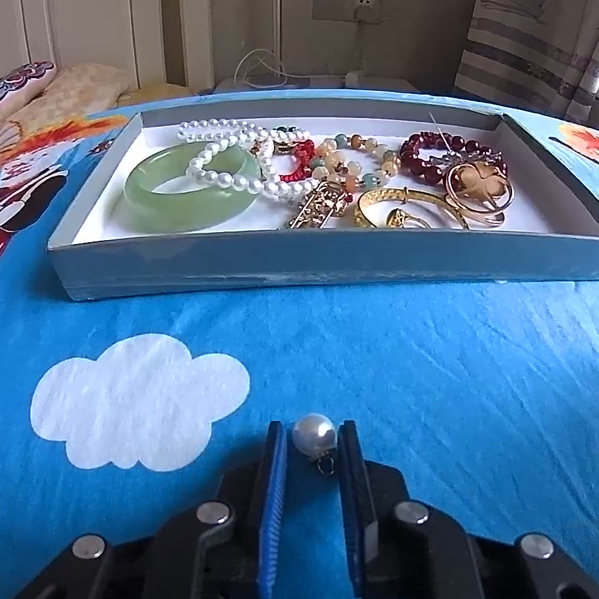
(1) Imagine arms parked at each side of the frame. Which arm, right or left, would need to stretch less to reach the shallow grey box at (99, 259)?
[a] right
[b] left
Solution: [b] left
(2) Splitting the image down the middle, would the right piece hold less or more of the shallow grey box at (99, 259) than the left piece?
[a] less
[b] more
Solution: [a] less
